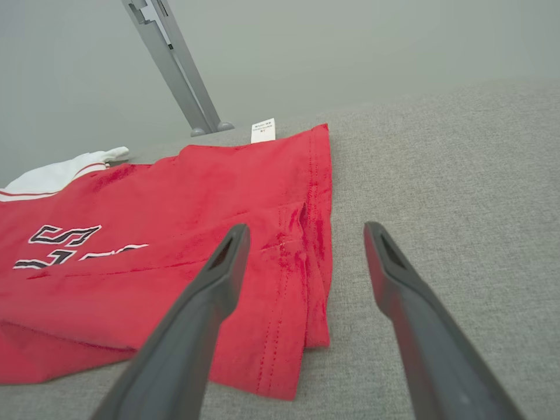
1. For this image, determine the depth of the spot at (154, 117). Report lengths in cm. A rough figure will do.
About 71 cm
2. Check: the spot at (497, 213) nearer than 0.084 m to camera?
No
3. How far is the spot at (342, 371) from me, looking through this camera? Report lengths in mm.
About 142 mm
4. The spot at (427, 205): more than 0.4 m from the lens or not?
No
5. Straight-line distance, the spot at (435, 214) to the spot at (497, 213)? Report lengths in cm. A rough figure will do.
About 4 cm
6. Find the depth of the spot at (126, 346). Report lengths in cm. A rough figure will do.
About 17 cm
